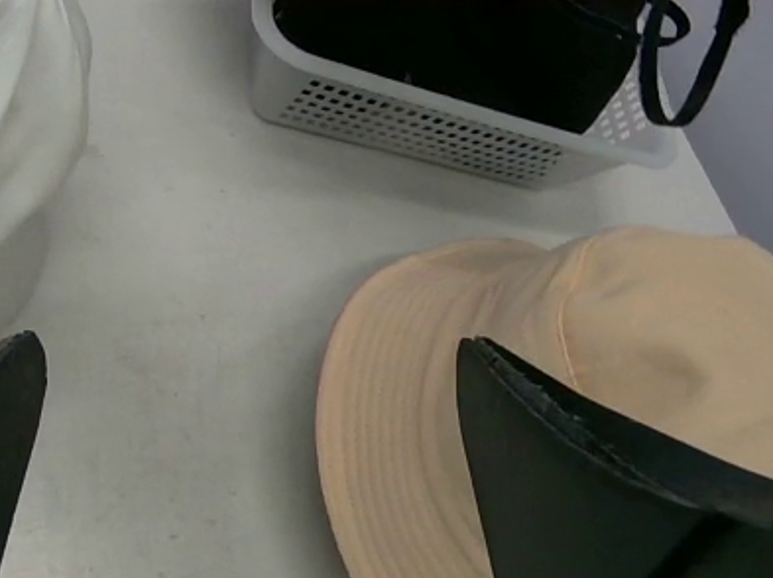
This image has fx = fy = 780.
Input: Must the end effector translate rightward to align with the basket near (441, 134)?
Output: yep
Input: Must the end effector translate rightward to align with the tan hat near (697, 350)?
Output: yep
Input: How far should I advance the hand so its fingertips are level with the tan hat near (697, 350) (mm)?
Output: In the gripper's forward direction, the gap from the tips to the tan hat near (697, 350) measures 70 millimeters.
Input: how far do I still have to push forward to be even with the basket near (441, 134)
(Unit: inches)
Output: In the pointing direction, the distance still to close between the jaws and the basket near (441, 134) is 14 inches.
